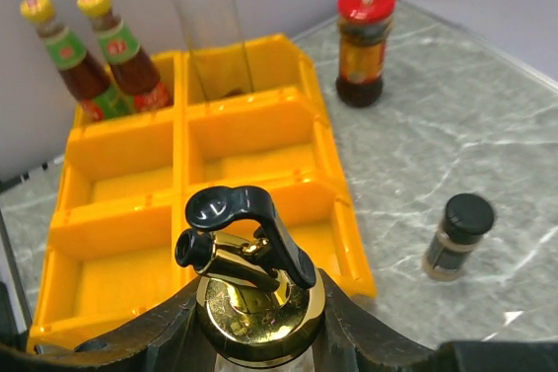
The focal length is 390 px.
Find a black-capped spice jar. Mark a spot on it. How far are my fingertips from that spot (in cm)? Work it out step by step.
Where the fingertips would meet: pixel (264, 277), depth: about 14.9 cm
Black-capped spice jar: pixel (469, 215), depth: about 32.0 cm
Ahead = object depth - fingertip depth = 32.0 - 14.9 = 17.1 cm
Right of the fingertips: about 16.4 cm
Down from the fingertips: about -3.0 cm
Distance = sqrt(ahead^2 + right^2 + down^2) = sqrt(17.1^2 + 16.4^2 + (-3.0)^2) = 23.9 cm
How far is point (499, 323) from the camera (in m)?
0.375
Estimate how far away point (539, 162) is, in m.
0.464
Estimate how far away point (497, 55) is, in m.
0.567
